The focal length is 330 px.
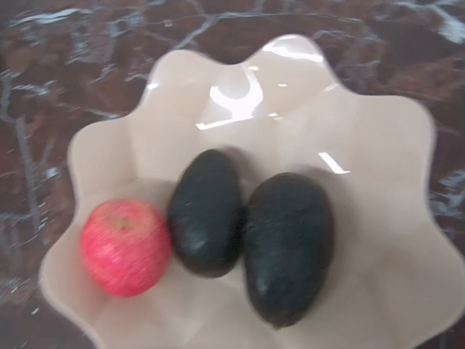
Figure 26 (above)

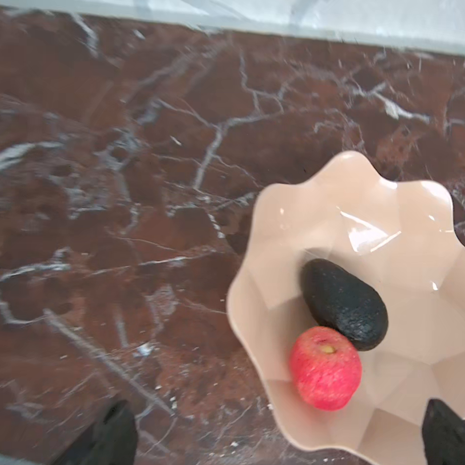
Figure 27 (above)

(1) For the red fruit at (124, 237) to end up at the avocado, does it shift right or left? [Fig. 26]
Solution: right
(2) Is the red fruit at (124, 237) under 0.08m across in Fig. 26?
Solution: Yes.
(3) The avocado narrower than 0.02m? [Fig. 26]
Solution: No.
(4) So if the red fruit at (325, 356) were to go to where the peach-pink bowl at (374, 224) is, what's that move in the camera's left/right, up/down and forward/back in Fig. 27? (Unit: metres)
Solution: right 0.067; up 0.095; forward 0.102
